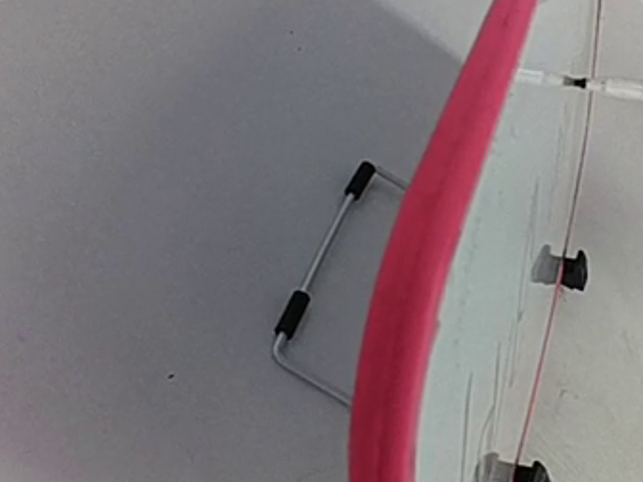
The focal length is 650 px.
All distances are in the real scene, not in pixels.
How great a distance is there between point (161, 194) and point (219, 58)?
0.406 feet

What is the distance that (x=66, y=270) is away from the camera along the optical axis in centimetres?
33.8

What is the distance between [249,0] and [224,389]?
0.308 meters

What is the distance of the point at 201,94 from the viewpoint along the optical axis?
428 mm

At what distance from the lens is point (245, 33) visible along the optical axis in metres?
0.470

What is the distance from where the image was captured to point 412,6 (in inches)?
21.79

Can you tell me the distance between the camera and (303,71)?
467 mm

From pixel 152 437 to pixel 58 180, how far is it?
0.516ft

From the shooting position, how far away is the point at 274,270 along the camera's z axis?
37.8 cm

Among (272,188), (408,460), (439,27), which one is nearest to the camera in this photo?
(408,460)

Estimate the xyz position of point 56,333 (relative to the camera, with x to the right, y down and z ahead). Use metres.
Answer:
(-0.138, 0.049, 0.320)

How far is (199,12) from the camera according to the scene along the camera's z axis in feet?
1.529

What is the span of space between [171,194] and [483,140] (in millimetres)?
334

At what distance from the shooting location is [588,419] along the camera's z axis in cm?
38.6

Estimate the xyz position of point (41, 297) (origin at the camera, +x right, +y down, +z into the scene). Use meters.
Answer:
(-0.149, 0.031, 0.325)

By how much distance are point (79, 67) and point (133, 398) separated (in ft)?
0.730

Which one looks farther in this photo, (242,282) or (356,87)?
(356,87)

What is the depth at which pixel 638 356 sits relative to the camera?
0.425 meters

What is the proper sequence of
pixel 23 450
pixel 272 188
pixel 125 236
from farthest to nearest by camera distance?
pixel 272 188 > pixel 125 236 > pixel 23 450

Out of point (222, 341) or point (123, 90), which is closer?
point (222, 341)

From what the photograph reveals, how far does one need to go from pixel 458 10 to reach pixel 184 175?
0.328 m

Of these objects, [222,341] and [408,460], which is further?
[222,341]

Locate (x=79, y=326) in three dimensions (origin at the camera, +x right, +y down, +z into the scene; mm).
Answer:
(-127, 45, 325)
